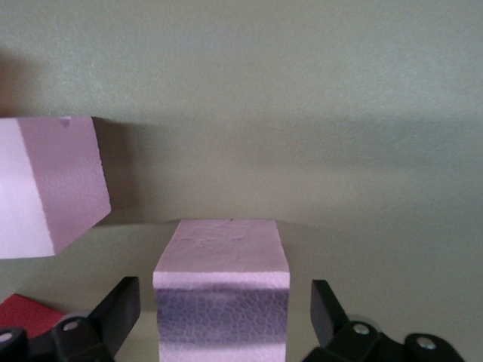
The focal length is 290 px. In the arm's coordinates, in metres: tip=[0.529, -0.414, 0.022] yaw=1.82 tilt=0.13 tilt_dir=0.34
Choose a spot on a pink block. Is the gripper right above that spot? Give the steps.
Pink block: pixel (54, 197)
Going straight down, the gripper lands at: (225, 294)
Gap right in the image ≈ -0.072 m
Gap up in the image ≈ 0.064 m
Image right, in the arm's axes = (cos(yaw), sin(yaw)) = (cos(1.82), sin(1.82)) = (-0.247, 0.969)
Image up, in the arm's axes = (-sin(yaw), cos(yaw)) = (-0.969, -0.247)
Move = gap right × image right + gap up × image up = -0.072 × (-0.247, 0.969) + 0.064 × (-0.969, -0.247) = (-0.044, -0.086) m
New position = tip + move = (0.529, -0.414) + (-0.044, -0.086) = (0.485, -0.500) m
Distance to move = √((-0.044)² + (-0.086)²) = 0.097 m
Lined up (within 0.02 m)? 0.097 ≥ 0.02, so no
